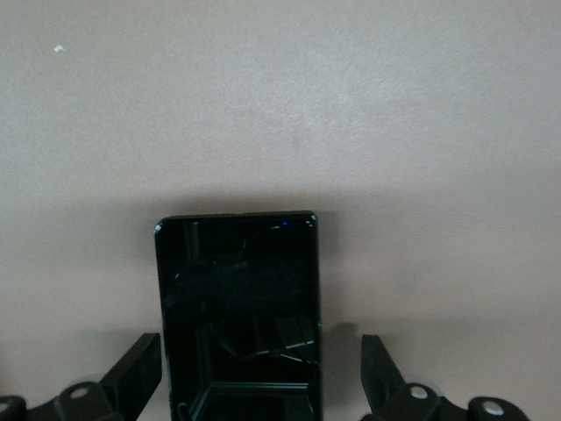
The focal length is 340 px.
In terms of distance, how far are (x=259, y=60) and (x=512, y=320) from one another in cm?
16.6

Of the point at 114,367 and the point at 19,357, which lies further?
the point at 19,357

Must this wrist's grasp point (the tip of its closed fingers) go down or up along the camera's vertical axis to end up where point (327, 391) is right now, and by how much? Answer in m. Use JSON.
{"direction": "down", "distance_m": 0.025}

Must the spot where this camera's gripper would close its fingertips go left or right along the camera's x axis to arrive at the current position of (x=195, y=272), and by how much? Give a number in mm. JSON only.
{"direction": "left", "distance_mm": 25}

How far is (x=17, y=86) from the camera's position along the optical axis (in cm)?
14.6

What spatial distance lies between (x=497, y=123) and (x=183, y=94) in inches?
5.35

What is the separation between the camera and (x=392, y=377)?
0.375ft

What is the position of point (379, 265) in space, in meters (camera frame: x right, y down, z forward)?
(0.044, 0.023, 0.156)

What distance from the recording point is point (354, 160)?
14.9cm

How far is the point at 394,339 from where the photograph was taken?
0.161 m

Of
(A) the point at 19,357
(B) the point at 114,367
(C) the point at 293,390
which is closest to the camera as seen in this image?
(B) the point at 114,367

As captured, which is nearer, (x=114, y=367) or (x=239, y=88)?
(x=114, y=367)

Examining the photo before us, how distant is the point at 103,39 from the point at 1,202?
87 mm

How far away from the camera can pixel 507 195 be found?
150 millimetres

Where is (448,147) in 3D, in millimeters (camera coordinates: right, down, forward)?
(72, -29, 148)

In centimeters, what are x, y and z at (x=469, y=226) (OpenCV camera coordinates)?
(8.4, 0.6, 15.3)

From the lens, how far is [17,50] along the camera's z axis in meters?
0.143

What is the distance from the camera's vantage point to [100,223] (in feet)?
0.507

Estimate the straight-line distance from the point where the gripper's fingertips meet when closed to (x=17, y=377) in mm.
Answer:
123

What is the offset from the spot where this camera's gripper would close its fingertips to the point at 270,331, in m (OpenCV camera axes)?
(0.005, -0.015, -0.027)

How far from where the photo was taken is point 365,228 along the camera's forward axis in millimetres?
153

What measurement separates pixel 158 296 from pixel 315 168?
94 mm

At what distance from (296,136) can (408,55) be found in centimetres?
5.8

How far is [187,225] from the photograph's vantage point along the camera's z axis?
13.3 centimetres

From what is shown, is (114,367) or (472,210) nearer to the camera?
(114,367)

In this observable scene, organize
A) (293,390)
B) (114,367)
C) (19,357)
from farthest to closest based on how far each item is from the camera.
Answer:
(19,357), (293,390), (114,367)

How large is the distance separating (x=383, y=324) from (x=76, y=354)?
150mm
